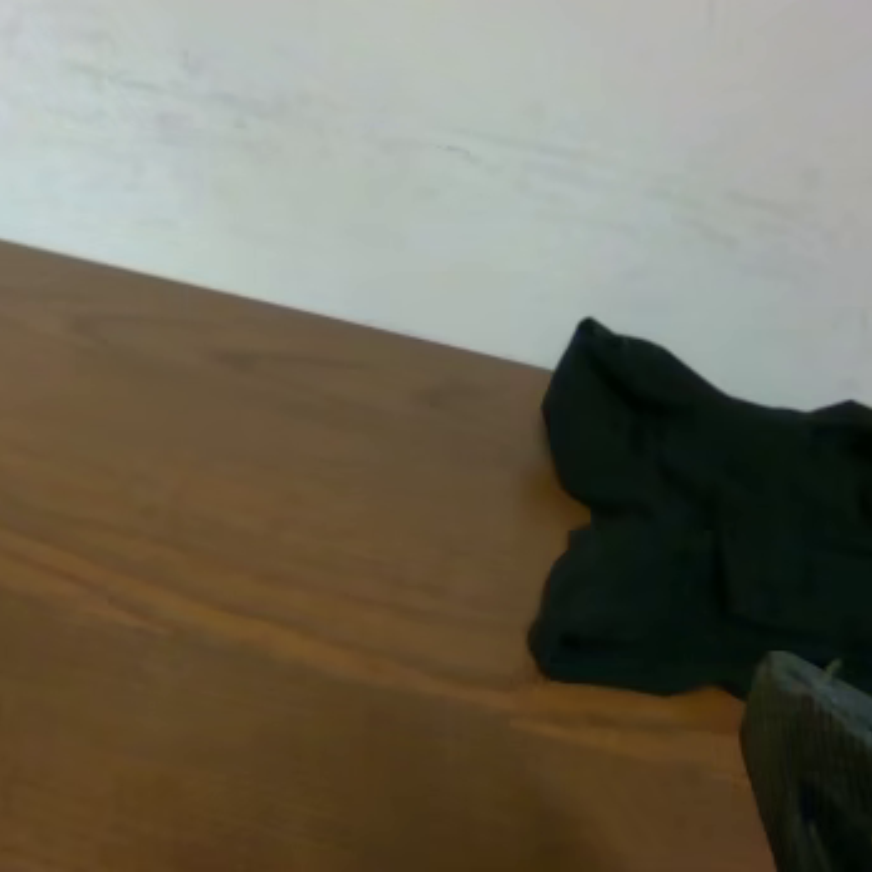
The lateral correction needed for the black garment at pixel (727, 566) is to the right.
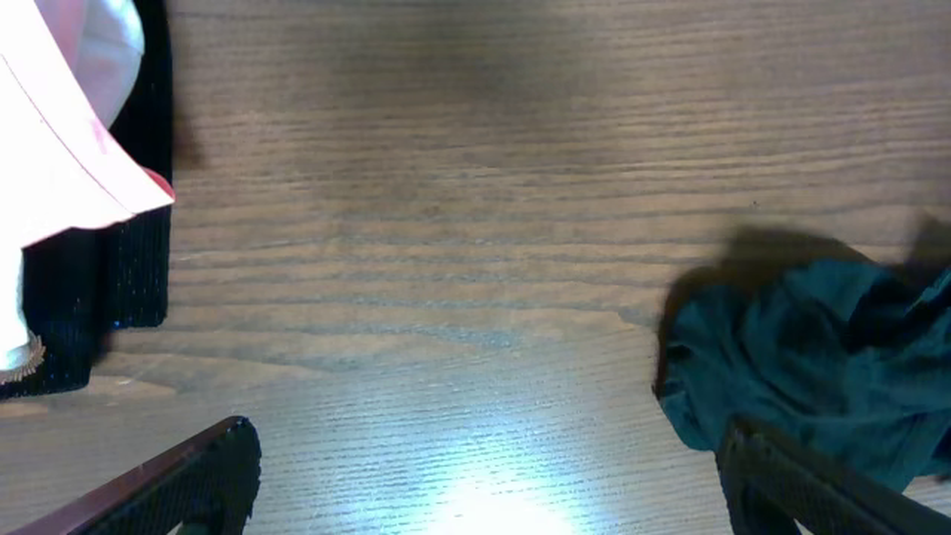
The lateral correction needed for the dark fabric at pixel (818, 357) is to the right.
